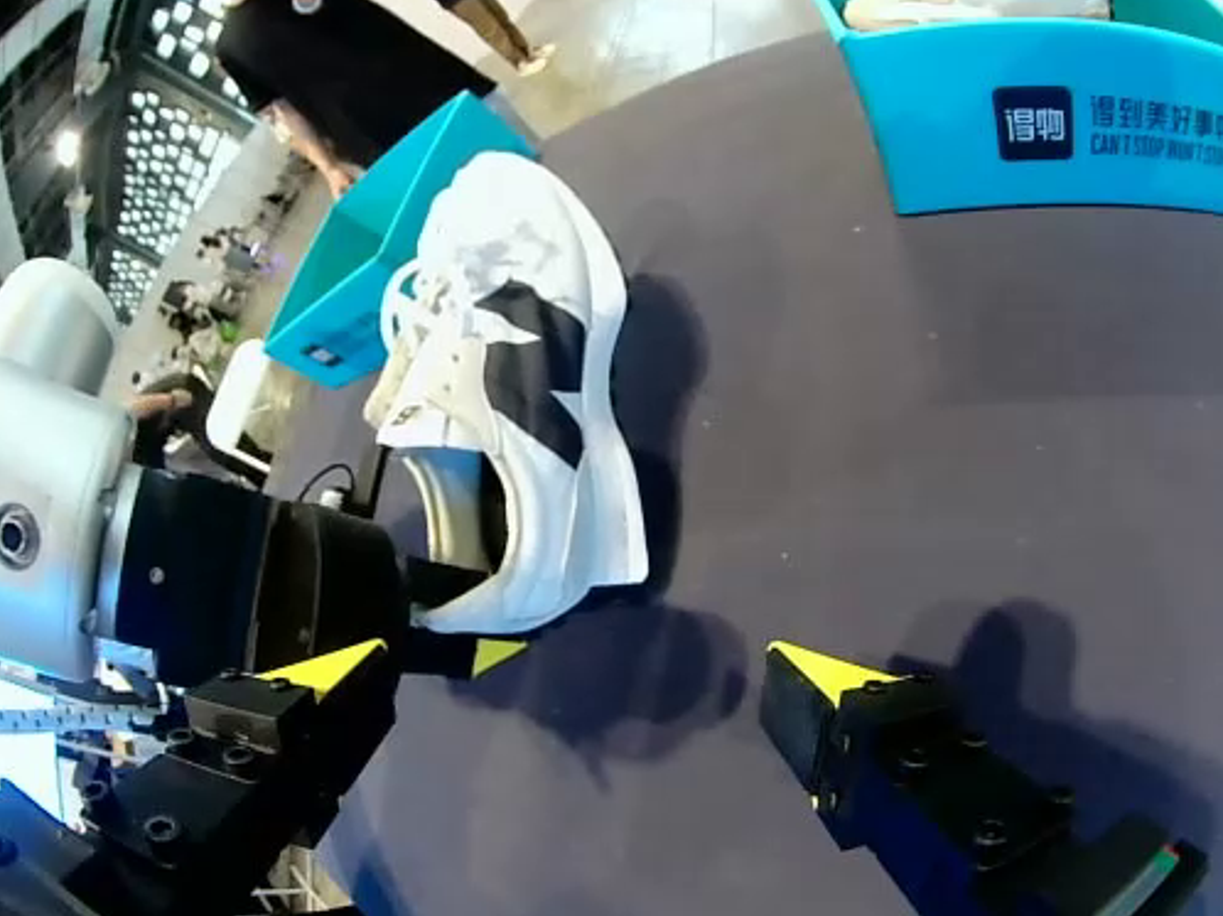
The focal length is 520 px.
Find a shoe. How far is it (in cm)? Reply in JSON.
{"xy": [504, 313], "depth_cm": 24.9}
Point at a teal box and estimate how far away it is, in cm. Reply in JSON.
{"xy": [325, 332], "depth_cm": 57.1}
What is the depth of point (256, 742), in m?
0.058
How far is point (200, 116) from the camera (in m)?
4.271
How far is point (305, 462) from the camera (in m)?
0.729
